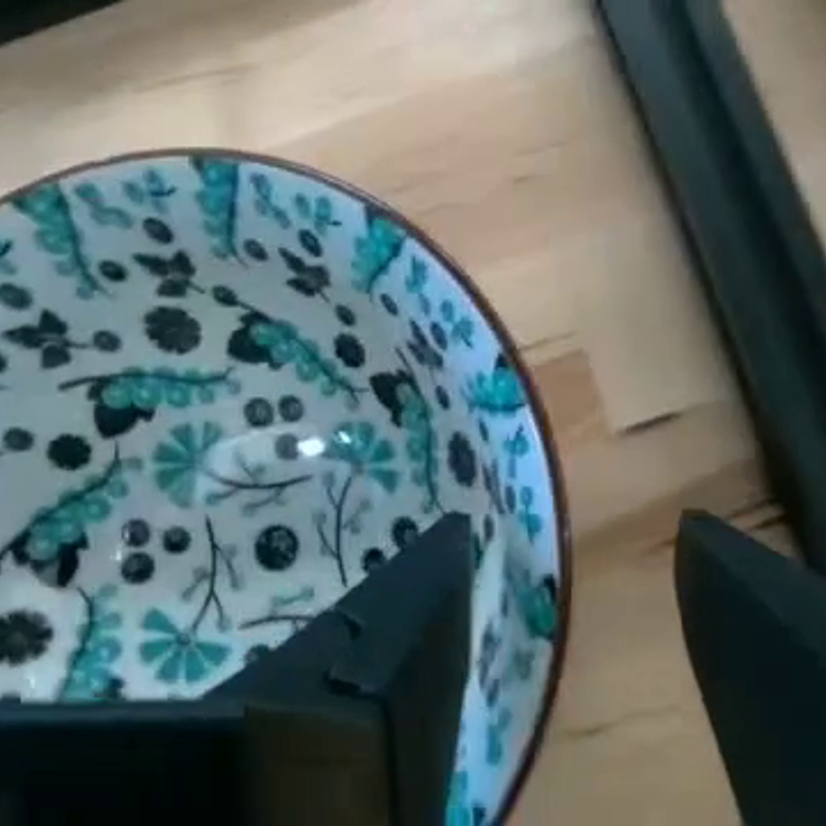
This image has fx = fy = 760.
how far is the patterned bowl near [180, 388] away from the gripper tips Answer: 8.3 centimetres
